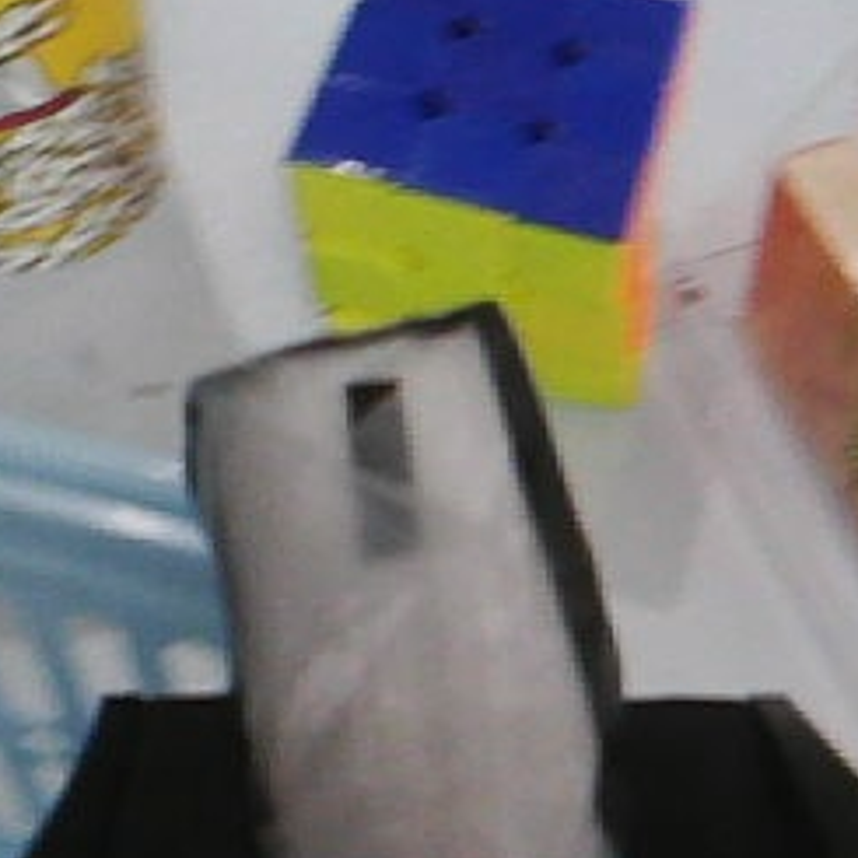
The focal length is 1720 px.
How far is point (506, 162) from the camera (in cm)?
42.6
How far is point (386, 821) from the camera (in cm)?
9.8
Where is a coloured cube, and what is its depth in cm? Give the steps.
Location: (481, 131)
Endpoints: (302, 127), (650, 205)
Span in pixels = sqrt((650 - 302)**2 + (205 - 127)**2) = 357 px
True span ~ 8.9 cm
Depth = focal length * true span / span in pixels = 1720 * 8.9 / 357 = 42.9 cm
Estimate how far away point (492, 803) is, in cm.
9.8
